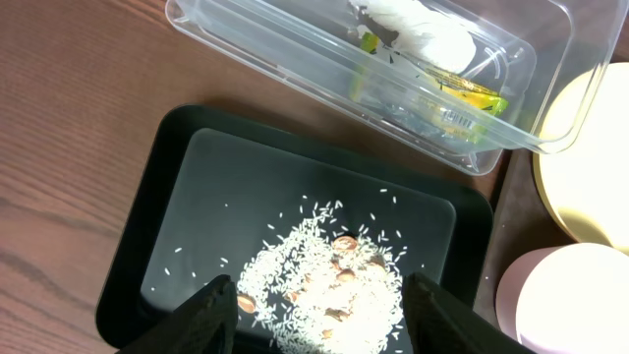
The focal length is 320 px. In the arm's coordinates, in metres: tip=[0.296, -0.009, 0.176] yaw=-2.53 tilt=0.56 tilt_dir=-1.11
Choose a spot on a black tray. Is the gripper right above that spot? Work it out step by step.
Black tray: pixel (232, 171)
Spot straight below the gripper: (295, 237)
Error right in the picture: about -0.056 m
Error up in the picture: about 0.056 m
Picture right, in the arm's axes = (cos(yaw), sin(yaw)) = (cos(-2.53), sin(-2.53)) = (-0.819, -0.574)
Picture up, in the arm's axes = (-sin(yaw), cos(yaw)) = (0.574, -0.819)
Move = error right * picture right + error up * picture up = -0.056 * (-0.819, -0.574) + 0.056 * (0.574, -0.819) = (0.078, -0.014) m
Target = tip + move = (0.296, -0.009) + (0.078, -0.014) = (0.374, -0.023) m
Length of the move = sqrt(0.078^2 + (-0.014)^2) = 0.079 m
Lined up (within 0.02 m)? 0.079 >= 0.02, so no
